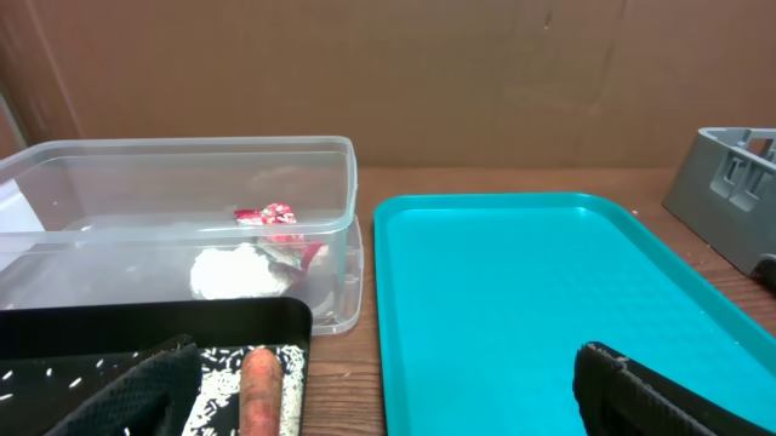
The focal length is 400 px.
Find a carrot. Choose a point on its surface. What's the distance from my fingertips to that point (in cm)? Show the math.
Where the fingertips would meet: pixel (385, 357), depth ≈ 9.5 cm
Carrot: pixel (262, 373), depth ≈ 25.2 cm
Ahead = object depth − fingertip depth = 25.2 − 9.5 = 15.7 cm
Right of the fingertips ≈ -8.1 cm
Down from the fingertips ≈ 6.6 cm
Distance = √(ahead² + right² + down²) = √(15.7² + (-8.1)² + 6.6²) = 18.9 cm
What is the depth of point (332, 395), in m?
0.273
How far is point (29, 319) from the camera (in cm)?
27.5
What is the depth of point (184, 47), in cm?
53.0
